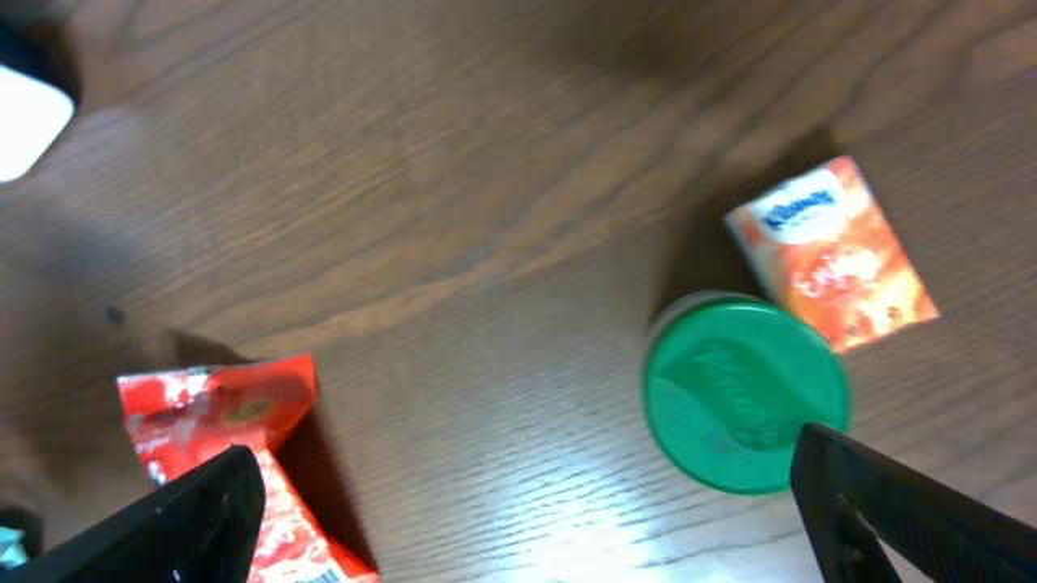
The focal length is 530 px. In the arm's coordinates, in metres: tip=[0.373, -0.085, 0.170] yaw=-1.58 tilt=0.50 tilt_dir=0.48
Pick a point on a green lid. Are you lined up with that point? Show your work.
Green lid: at (742, 370)
Going straight down, the gripper lands at: (604, 362)
Offset right in the picture ≈ 0.052 m
Offset up in the picture ≈ 0.010 m
Picture right, in the arm's axes = (cos(yaw), sin(yaw)) = (cos(-1.58), sin(-1.58)) = (-0.009, -1.000)
Picture up, in the arm's axes = (-sin(yaw), cos(yaw)) = (1.000, -0.009)
Move = offset right × picture right + offset up × picture up = 0.052 × (-0.009, -1.000) + 0.010 × (1.000, -0.009) = (0.010, -0.052) m
Target = tip + move = (0.373, -0.085) + (0.010, -0.052) = (0.383, -0.137) m
Distance to move = √(0.010² + (-0.052)²) = 0.053 m
Lined up (within 0.02 m)? 0.053 ≥ 0.02, so no
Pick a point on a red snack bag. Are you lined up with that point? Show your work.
Red snack bag: at (206, 407)
Going straight down, the gripper lands at: (604, 362)
Offset right in the picture ≈ -0.222 m
Offset up in the picture ≈ -0.030 m
Picture right, in the arm's axes = (cos(yaw), sin(yaw)) = (cos(-1.58), sin(-1.58)) = (-0.009, -1.000)
Picture up, in the arm's axes = (-sin(yaw), cos(yaw)) = (1.000, -0.009)
Move = offset right × picture right + offset up × picture up = -0.222 × (-0.009, -1.000) + (-0.030) × (1.000, -0.009) = (-0.028, 0.222) m
Target = tip + move = (0.373, -0.085) + (-0.028, 0.222) = (0.345, 0.137) m
Distance to move = √((-0.028)² + 0.222²) = 0.224 m
Lined up (within 0.02 m)? 0.224 ≥ 0.02, so no
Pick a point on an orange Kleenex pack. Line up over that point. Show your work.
Orange Kleenex pack: at (812, 229)
Going straight down, the gripper lands at: (604, 362)
Offset right in the picture ≈ 0.087 m
Offset up in the picture ≈ 0.062 m
Picture right, in the arm's axes = (cos(yaw), sin(yaw)) = (cos(-1.58), sin(-1.58)) = (-0.009, -1.000)
Picture up, in the arm's axes = (-sin(yaw), cos(yaw)) = (1.000, -0.009)
Move = offset right × picture right + offset up × picture up = 0.087 × (-0.009, -1.000) + 0.062 × (1.000, -0.009) = (0.061, -0.088) m
Target = tip + move = (0.373, -0.085) + (0.061, -0.088) = (0.434, -0.173) m
Distance to move = √(0.061² + (-0.088)²) = 0.107 m
Lined up before moving (within 0.02 m)? 0.107 ≥ 0.02, so no
